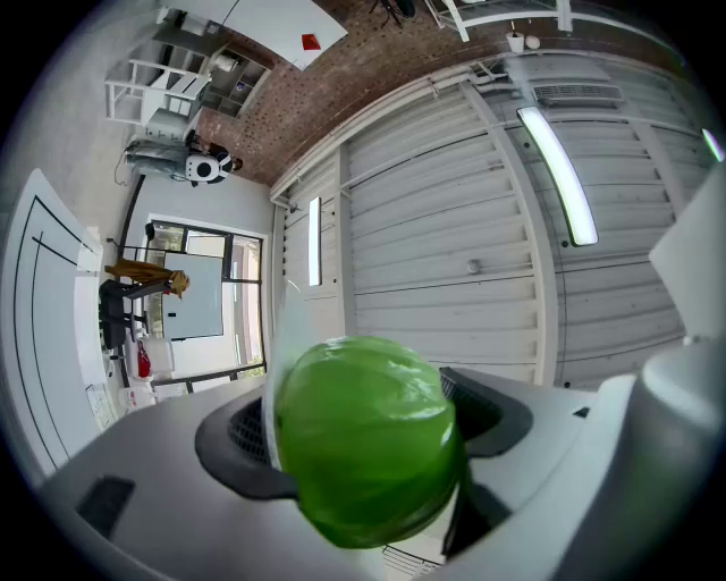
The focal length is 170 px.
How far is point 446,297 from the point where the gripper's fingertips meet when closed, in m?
1.575

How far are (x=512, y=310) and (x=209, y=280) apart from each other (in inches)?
142.33

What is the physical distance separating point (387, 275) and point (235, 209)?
122.13 inches

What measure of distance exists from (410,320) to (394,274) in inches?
20.41

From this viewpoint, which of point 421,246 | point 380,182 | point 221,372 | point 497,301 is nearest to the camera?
point 497,301

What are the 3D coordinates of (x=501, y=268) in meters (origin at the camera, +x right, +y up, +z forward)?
(1.154, 0.184, 1.219)

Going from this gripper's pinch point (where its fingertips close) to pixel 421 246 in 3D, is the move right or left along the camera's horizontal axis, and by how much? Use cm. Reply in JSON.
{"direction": "right", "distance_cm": 55.5}

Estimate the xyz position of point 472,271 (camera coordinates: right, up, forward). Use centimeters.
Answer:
(92.1, 15.8, 133.0)

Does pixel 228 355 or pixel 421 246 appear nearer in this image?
pixel 421 246

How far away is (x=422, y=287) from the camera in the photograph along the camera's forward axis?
163.7 centimetres

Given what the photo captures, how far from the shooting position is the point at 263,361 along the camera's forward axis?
3.098 m

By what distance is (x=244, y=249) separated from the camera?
3.001 m

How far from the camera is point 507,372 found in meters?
1.146

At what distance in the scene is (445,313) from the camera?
150.0 centimetres

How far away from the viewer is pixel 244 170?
2490 mm

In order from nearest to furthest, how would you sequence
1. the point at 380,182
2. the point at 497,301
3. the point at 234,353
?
the point at 497,301 < the point at 380,182 < the point at 234,353

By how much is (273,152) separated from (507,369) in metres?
4.261

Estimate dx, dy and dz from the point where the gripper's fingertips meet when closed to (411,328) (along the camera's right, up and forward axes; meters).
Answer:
(0.461, -0.338, 1.582)

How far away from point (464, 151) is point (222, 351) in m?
4.567

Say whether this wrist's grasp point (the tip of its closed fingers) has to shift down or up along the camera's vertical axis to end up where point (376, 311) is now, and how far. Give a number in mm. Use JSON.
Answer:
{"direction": "down", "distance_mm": 191}

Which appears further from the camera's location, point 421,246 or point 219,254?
point 219,254

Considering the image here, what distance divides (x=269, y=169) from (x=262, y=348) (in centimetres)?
357.4

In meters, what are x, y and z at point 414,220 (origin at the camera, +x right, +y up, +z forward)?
(0.516, 0.727, 1.683)

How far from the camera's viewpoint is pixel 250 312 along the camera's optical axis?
303.3 cm

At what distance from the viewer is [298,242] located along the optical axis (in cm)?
294.9

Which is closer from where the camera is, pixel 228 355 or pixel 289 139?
pixel 289 139

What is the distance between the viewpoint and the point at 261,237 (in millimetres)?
3192
